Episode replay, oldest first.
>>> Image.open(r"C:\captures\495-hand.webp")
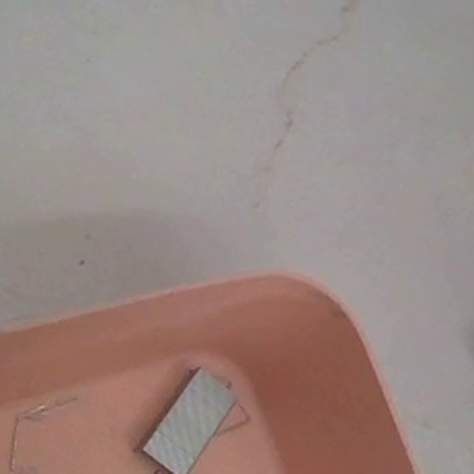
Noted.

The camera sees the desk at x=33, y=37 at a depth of 20.6 centimeters.
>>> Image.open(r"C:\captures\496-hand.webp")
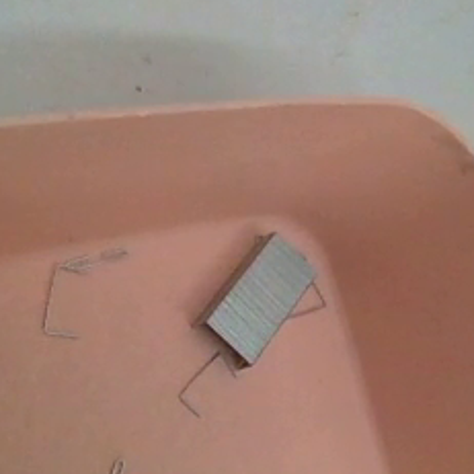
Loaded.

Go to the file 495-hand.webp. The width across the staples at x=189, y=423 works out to 1.2 centimeters.
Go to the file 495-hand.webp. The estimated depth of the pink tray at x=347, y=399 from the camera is 18.3 centimeters.
